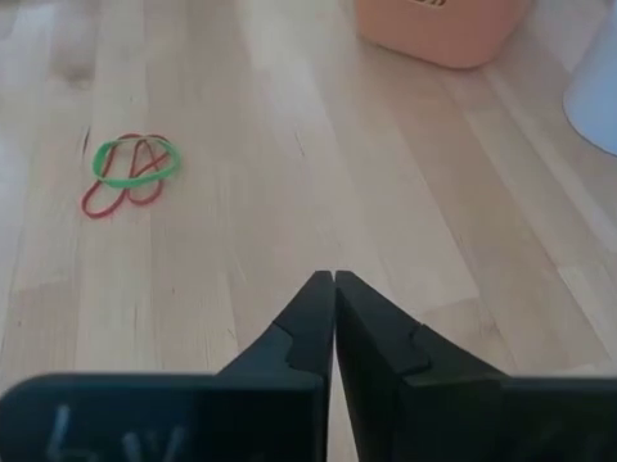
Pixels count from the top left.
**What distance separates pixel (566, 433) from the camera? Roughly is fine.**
Around 36mm.

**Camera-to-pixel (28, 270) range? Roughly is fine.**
Around 267mm.

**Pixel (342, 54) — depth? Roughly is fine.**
Around 360mm.

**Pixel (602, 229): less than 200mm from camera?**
Nope.

